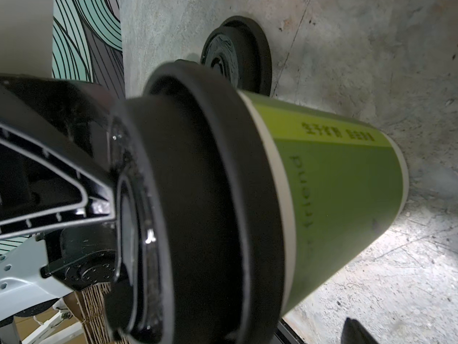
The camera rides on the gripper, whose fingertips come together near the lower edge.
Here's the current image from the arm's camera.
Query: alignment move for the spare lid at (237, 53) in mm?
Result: left: 14 millimeters and up: 92 millimeters
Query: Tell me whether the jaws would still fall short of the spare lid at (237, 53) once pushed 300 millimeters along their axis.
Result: no
